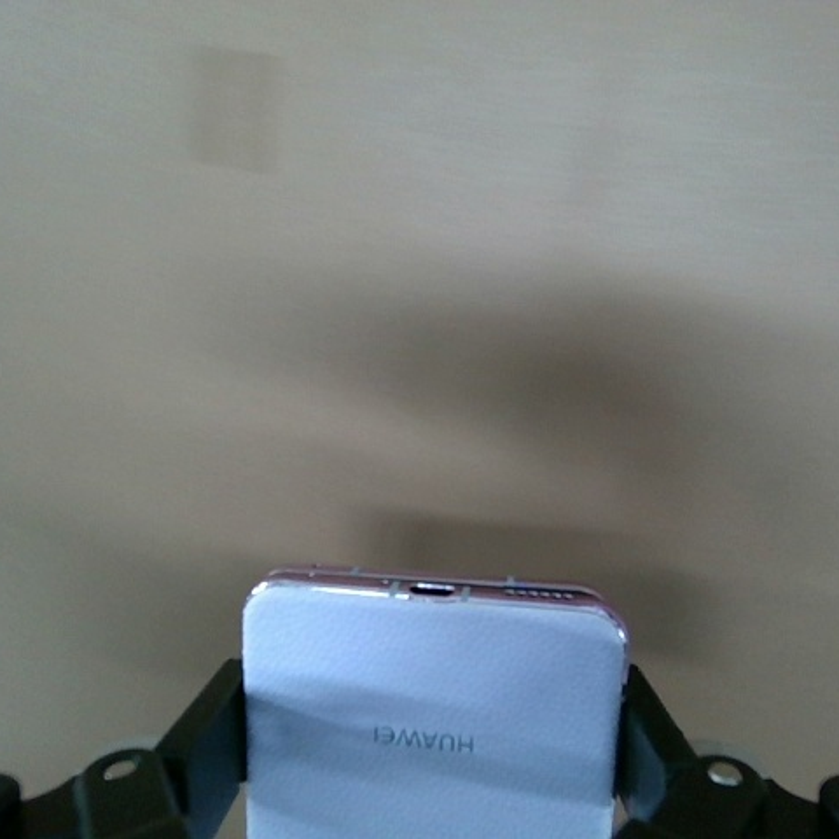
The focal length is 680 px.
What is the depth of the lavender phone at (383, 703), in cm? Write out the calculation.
Physical size ≈ 7.1 cm
Edges: (247, 703), (619, 703)
Size in the image = 619 - 247 = 372 px
Distance from the camera = focal length × physical size / size in the image = 680 × 7.1 / 372 = 13.0 cm
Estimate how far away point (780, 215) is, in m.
0.17
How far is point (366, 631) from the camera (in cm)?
12.7
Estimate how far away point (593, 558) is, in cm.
19.8
